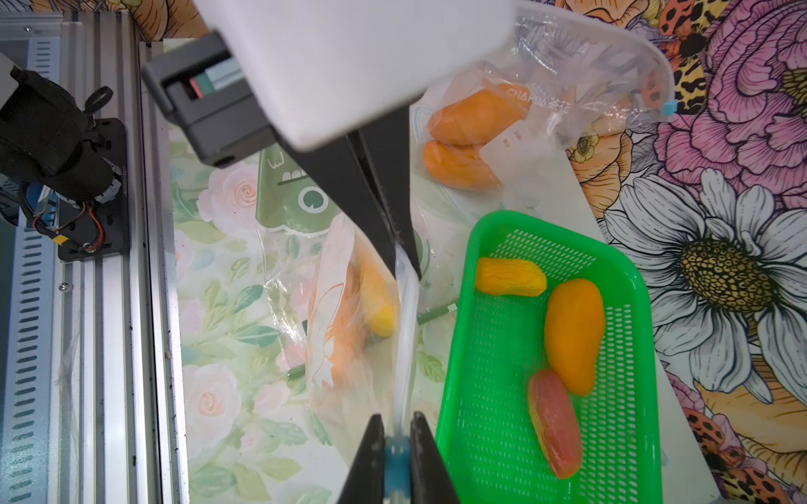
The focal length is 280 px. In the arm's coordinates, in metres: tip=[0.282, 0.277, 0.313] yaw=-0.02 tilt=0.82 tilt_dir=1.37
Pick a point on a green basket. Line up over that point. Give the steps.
Green basket: pixel (497, 466)
Where the gripper would land: (397, 424)
Offset right in the image ≈ 0.193 m
Offset up in the image ≈ -0.095 m
Image right, in the arm's axes = (cos(yaw), sin(yaw)) = (cos(-0.02), sin(-0.02)) = (1.000, -0.020)
Image up, in the arm's axes = (-sin(yaw), cos(yaw)) = (0.020, 1.000)
Move = offset right × image right + offset up × image up = 0.193 × (1.000, -0.020) + (-0.095) × (0.020, 1.000) = (0.191, -0.099) m
New position = tip + move = (0.282, 0.277) + (0.191, -0.099) = (0.473, 0.178) m
Distance to move = √(0.191² + (-0.099)²) = 0.215 m
Lined up before moving (within 0.02 m)? 0.215 ≥ 0.02, so no
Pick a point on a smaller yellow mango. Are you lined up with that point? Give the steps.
Smaller yellow mango: pixel (505, 277)
Where the gripper would land: (397, 424)
Offset right in the image ≈ 0.205 m
Offset up in the image ≈ 0.134 m
Image right, in the arm's axes = (cos(yaw), sin(yaw)) = (cos(-0.02), sin(-0.02)) = (1.000, -0.020)
Image up, in the arm's axes = (-sin(yaw), cos(yaw)) = (0.020, 1.000)
Move = offset right × image right + offset up × image up = 0.205 × (1.000, -0.020) + 0.134 × (0.020, 1.000) = (0.208, 0.130) m
New position = tip + move = (0.282, 0.277) + (0.208, 0.130) = (0.490, 0.407) m
Distance to move = √(0.208² + 0.130²) = 0.245 m
Lined up (within 0.02 m)? 0.245 ≥ 0.02, so no
